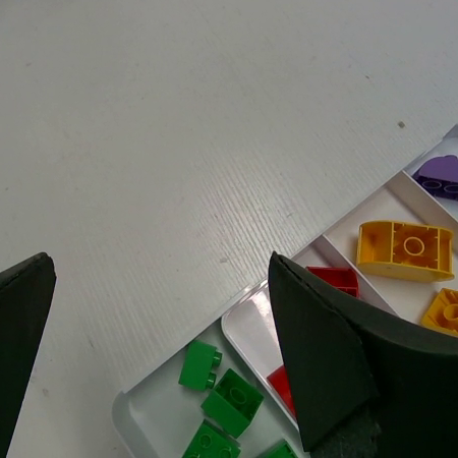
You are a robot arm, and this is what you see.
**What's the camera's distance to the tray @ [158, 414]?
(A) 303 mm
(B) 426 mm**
(A)

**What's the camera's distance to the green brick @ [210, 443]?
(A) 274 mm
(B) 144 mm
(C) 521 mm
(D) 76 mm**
(A)

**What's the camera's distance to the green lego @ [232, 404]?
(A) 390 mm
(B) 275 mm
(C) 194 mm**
(B)

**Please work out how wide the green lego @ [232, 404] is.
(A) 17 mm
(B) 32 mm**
(B)

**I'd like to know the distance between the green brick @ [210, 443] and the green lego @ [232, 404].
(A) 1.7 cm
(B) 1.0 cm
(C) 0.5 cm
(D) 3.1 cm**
(D)

